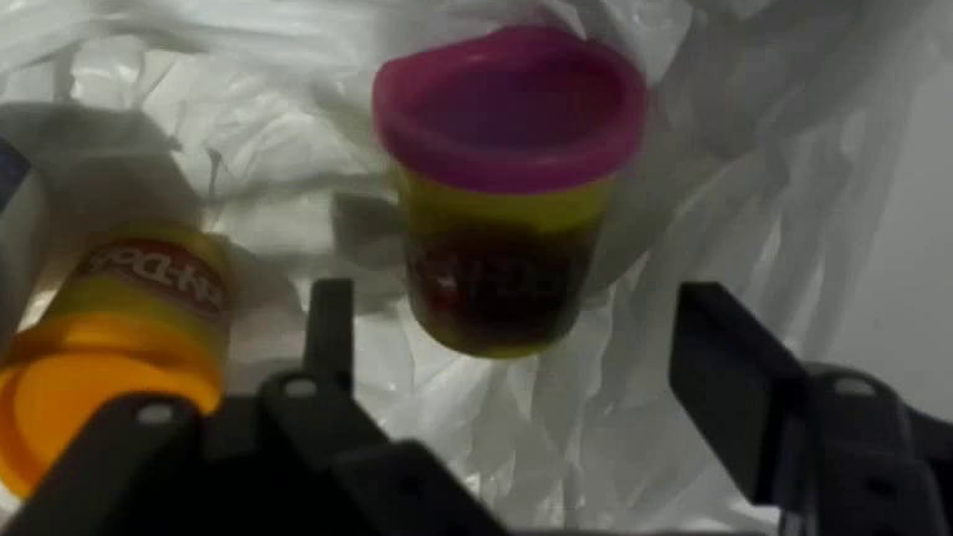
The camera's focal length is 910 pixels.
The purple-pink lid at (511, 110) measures 0.048 metres across.
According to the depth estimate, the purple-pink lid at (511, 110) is 0.165 metres from the camera.
